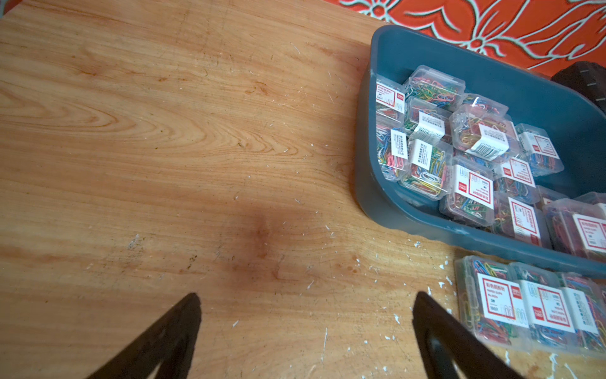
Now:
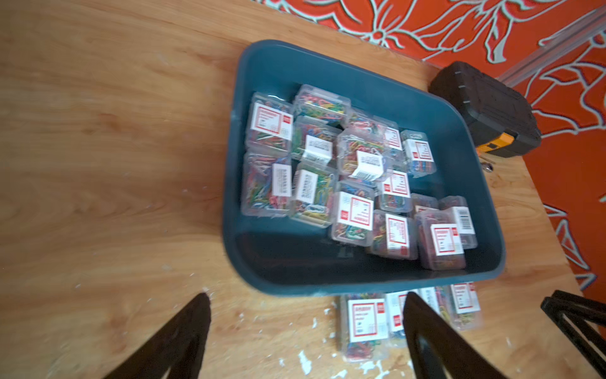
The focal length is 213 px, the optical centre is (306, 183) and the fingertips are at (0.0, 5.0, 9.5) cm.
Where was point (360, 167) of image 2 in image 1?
[482, 139]
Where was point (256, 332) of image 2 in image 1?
[371, 280]
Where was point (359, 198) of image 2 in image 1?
[477, 175]
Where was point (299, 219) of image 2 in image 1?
[411, 186]
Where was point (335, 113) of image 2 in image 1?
[449, 94]
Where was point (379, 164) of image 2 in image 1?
[504, 139]
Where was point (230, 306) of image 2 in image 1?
[348, 249]
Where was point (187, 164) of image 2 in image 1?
[313, 125]
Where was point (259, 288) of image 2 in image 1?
[404, 213]
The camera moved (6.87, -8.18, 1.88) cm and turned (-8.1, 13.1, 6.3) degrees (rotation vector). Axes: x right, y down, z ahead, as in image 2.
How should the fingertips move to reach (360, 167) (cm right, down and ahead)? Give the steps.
Same point in image 1: (482, 139)
Lens distortion: small
With the camera's turn undone = (482, 139) rotated by (8.1, -13.1, -6.3) degrees = (411, 100)
Disparity in y = 100 - 167 = -67 px
Pixels from centre = 100 - 183 = -83 px
Depth = (focal length * move down - pixels from centre * move ahead) / disparity = (213 * (-8.18) - (-83) * 1.88) / (-67) = (-1742.34 - (-156.04)) / (-67) = -1586.3 / (-67) = 23.7 cm
Right of the camera ≈ 5.9 cm
Down from the camera ≈ -1.6 cm
From the fingertips = (right, down, depth) - fingertips = (5.9, -1.6, 23.7) - (0.0, 5.0, 9.5) = (5.9, -6.6, 14.2) cm
Between the fingers? no
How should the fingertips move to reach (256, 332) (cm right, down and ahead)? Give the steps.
Same point in image 1: (371, 280)
Lens distortion: small
With the camera's turn undone = (371, 280) rotated by (8.1, -13.1, -6.3) degrees = (326, 238)
Disparity in y = 238 - 332 = -94 px
Pixels from centre = 238 - 183 = 55 px
Depth = (focal length * move down - pixels from centre * move ahead) / disparity = (213 * (-8.18) - 55 * 1.88) / (-94) = (-1742.34 - 103.4) / (-94) = -1845.74 / (-94) = 19.6 cm
Right of the camera ≈ -4.6 cm
Down from the camera ≈ 12.9 cm
From the fingertips = (right, down, depth) - fingertips = (-4.6, 12.9, 19.6) - (0.0, 5.0, 9.5) = (-4.6, 7.9, 10.1) cm
Between the fingers? no
